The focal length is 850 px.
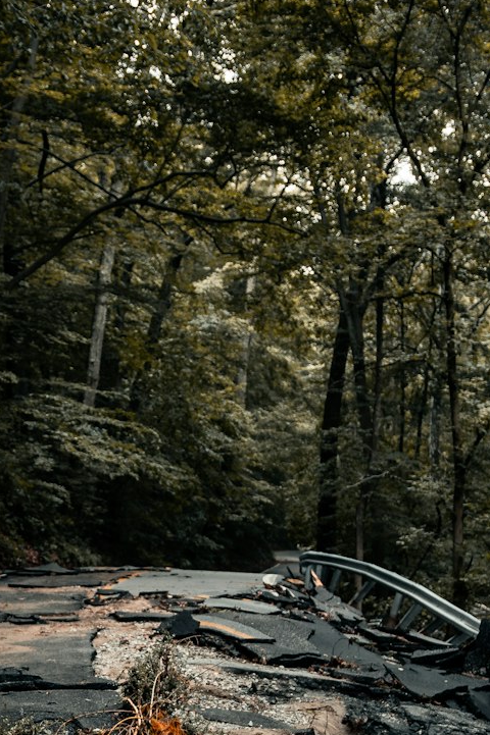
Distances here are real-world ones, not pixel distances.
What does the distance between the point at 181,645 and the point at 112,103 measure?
1099cm

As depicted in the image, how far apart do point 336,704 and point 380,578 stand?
4.37m

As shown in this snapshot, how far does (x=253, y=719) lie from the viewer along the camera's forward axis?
5364 mm

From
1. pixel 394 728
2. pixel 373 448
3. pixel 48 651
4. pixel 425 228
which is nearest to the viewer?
pixel 394 728

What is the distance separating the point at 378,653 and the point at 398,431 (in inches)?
808

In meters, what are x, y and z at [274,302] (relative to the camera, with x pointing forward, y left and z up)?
(18.24, -0.58, 1.31)

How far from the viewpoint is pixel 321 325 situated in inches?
1050

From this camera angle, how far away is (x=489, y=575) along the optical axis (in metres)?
19.2

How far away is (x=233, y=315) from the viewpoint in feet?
72.6

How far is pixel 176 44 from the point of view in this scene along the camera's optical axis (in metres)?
15.1

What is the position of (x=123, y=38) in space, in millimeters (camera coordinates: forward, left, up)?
(14112, 1960, 5126)

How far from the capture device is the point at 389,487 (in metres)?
20.6

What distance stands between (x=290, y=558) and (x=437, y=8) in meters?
10.3

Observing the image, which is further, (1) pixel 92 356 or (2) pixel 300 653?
(1) pixel 92 356

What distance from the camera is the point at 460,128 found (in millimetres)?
14757

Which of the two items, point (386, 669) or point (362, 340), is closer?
point (386, 669)

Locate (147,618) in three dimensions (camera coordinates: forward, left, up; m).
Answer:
(8.76, 1.04, -2.68)

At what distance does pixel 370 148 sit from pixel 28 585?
32.5ft

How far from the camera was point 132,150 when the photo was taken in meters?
16.8

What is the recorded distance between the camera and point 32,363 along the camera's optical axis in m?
17.7

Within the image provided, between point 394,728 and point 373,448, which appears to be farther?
point 373,448

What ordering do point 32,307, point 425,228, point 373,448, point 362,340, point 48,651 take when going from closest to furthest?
1. point 48,651
2. point 425,228
3. point 32,307
4. point 373,448
5. point 362,340

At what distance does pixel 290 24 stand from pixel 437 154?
11.3ft
